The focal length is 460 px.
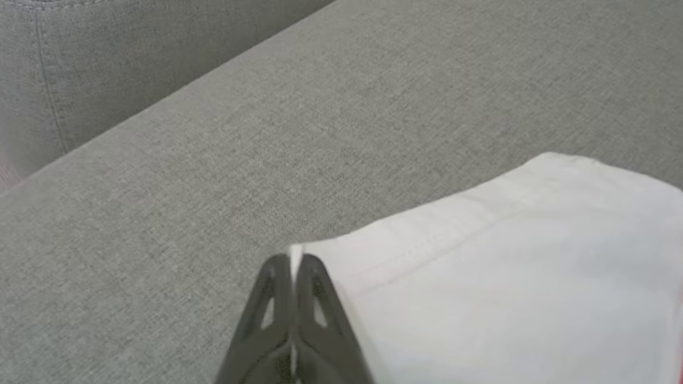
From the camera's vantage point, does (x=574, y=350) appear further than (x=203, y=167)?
No

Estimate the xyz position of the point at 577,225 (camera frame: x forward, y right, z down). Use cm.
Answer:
(17.3, 8.5, 1.3)

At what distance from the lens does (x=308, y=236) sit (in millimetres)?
165

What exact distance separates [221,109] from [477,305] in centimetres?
13.4

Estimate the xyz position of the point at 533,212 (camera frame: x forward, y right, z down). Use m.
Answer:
(0.176, 0.070, 0.008)

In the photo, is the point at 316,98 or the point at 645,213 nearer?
the point at 645,213

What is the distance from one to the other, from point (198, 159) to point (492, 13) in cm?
17.8

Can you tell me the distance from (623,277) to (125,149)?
0.197 metres

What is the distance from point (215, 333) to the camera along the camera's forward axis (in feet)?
0.461

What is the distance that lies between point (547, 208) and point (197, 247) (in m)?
0.130

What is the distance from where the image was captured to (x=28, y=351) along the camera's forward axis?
0.130 metres

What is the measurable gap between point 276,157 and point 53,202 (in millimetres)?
90

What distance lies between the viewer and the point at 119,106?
313mm

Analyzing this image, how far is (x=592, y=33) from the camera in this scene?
0.259 meters

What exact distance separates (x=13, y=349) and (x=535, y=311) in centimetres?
17.0

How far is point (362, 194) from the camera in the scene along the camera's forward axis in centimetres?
17.9

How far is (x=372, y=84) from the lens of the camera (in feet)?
0.713

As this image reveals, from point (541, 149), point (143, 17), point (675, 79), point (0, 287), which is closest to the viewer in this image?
point (0, 287)

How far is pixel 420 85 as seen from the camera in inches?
8.64

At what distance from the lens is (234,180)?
177 mm

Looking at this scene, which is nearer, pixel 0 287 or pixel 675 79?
pixel 0 287

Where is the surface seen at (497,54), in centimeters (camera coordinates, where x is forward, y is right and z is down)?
(23.8, 7.6, -6.7)

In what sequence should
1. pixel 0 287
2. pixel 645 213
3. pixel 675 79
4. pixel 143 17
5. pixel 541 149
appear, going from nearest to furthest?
pixel 0 287
pixel 645 213
pixel 541 149
pixel 675 79
pixel 143 17
